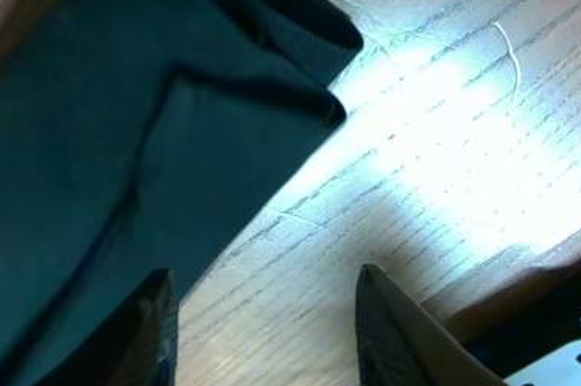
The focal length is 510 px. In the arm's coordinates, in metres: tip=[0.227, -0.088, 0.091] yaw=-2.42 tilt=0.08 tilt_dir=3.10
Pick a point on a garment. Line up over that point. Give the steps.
Garment: at (159, 108)
Going straight down, the gripper lands at: (249, 92)
Offset right in the picture ≈ -0.032 m
Offset up in the picture ≈ -0.005 m
Picture right, in the arm's axes = (cos(yaw), sin(yaw)) = (cos(-2.42), sin(-2.42)) = (-0.751, -0.661)
Picture up, in the arm's axes = (-sin(yaw), cos(yaw)) = (0.661, -0.751)
Move = offset right × picture right + offset up × picture up = -0.032 × (-0.751, -0.661) + (-0.005) × (0.661, -0.751) = (0.021, 0.025) m
Goal = tip + move = (0.227, -0.088) + (0.021, 0.025) = (0.248, -0.063) m
Distance to move = √(0.021² + 0.025²) = 0.033 m
Already lined up (within 0.02 m)? 0.033 ≥ 0.02, so no
